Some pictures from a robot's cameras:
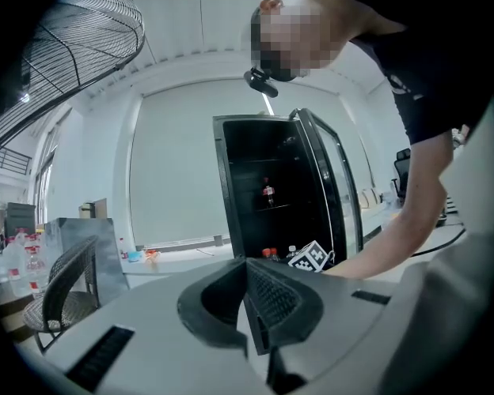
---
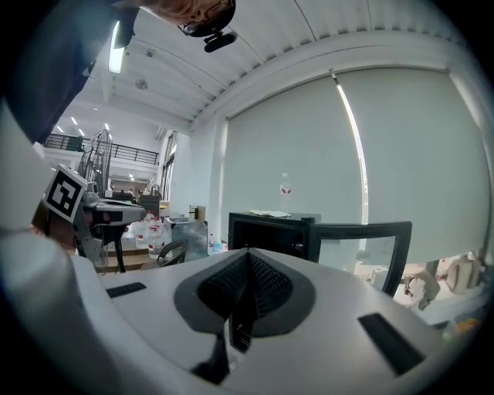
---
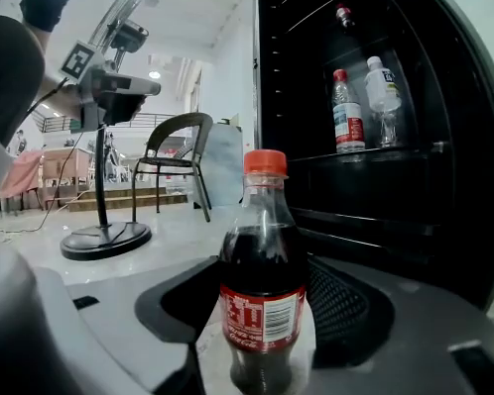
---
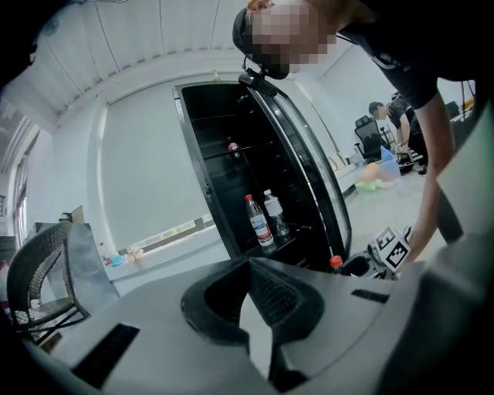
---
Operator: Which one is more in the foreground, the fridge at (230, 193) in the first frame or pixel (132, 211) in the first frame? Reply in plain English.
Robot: The fridge at (230, 193) in the first frame, by the look of it.
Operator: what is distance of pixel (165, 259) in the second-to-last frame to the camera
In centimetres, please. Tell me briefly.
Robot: 43.4 centimetres, roughly.
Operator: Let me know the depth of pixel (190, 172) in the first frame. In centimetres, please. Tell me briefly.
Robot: Roughly 114.2 centimetres from the viewpoint.
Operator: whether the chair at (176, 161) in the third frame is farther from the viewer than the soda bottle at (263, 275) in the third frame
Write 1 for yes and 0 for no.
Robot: 1
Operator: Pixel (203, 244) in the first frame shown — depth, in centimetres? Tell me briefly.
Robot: 113.7 centimetres, roughly.
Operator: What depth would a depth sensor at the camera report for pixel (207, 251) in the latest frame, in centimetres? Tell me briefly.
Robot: Somewhere near 82.4 centimetres.
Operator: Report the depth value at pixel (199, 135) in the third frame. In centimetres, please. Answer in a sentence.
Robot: I'd estimate 90.3 centimetres.
